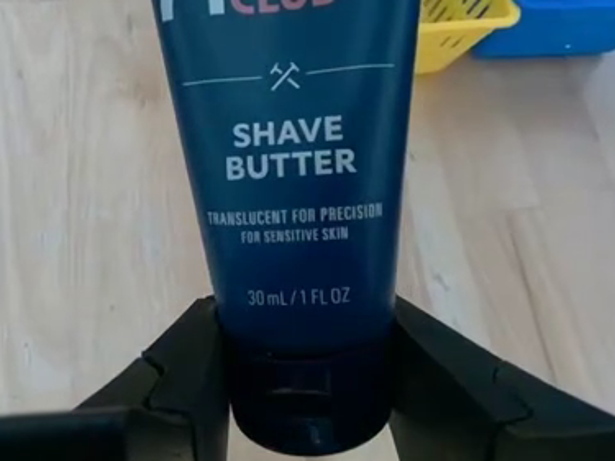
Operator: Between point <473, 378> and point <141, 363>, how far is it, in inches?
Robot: Around 1.8 inches.
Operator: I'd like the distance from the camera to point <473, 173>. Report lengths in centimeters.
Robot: Point <473, 173> sits about 28.2 centimeters away.
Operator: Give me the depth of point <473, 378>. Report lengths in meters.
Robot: It's 0.072 meters away.
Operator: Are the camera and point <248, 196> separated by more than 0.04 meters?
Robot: yes
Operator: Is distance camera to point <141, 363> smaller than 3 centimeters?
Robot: no
